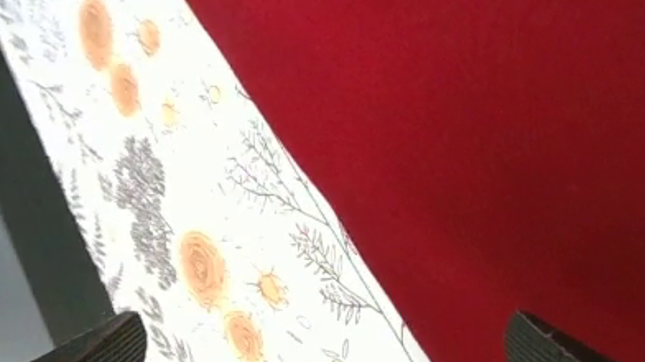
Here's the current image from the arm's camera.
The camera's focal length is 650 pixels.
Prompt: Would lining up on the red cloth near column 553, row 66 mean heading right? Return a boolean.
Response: true

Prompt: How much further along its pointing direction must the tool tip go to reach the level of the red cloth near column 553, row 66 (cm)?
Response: approximately 5.5cm

